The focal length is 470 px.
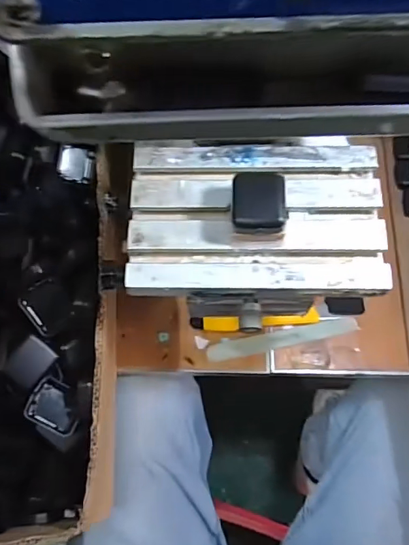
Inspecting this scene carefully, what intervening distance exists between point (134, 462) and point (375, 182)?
1.260 feet

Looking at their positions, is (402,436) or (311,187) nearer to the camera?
(311,187)

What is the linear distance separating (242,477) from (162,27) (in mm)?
1129

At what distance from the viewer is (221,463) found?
1118 millimetres

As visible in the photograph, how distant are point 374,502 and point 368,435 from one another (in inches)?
3.21

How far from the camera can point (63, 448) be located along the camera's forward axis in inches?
16.57

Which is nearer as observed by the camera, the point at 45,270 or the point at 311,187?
the point at 311,187

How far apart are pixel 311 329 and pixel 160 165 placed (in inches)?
11.22

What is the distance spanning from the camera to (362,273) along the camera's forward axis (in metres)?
0.346

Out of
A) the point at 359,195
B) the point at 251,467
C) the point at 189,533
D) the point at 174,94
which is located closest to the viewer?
the point at 174,94

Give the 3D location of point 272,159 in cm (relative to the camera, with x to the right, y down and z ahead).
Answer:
(5.3, -8.8, 38.0)

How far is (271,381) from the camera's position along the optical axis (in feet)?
3.740

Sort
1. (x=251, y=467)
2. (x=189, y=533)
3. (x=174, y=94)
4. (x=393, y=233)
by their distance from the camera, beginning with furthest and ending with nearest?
(x=251, y=467) > (x=393, y=233) > (x=189, y=533) > (x=174, y=94)

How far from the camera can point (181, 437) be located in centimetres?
57.9

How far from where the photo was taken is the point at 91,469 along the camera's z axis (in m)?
0.379

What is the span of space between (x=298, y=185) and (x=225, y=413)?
34.62 inches

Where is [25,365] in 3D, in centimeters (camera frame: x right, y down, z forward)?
(-15.4, 8.1, 40.2)

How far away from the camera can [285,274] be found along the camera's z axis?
0.344 meters

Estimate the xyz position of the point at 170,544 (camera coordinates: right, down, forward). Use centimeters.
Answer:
(-3.8, 30.9, 52.7)

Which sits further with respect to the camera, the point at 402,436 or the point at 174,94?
the point at 402,436

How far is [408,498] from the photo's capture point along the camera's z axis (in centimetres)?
55.9

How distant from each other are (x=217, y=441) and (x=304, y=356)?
0.669 meters

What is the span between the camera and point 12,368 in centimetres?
39.6
